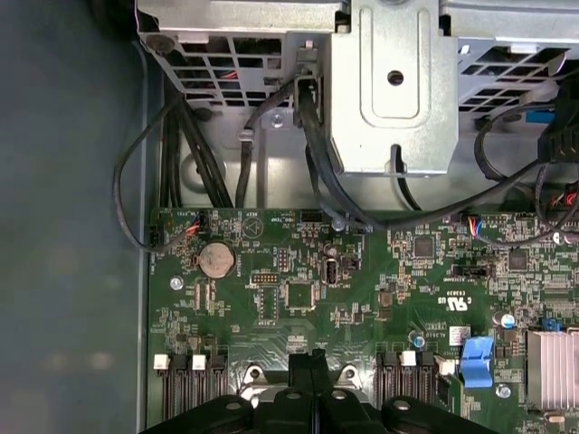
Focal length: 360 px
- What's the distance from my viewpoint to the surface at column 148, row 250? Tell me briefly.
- 18.8 centimetres from the camera.
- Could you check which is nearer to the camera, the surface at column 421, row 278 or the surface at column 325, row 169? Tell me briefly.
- Looks like the surface at column 325, row 169.
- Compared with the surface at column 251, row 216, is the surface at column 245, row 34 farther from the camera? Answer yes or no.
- no
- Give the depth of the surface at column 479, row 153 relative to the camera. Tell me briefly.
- About 20.3 centimetres.
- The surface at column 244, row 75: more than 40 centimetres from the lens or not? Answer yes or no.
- no
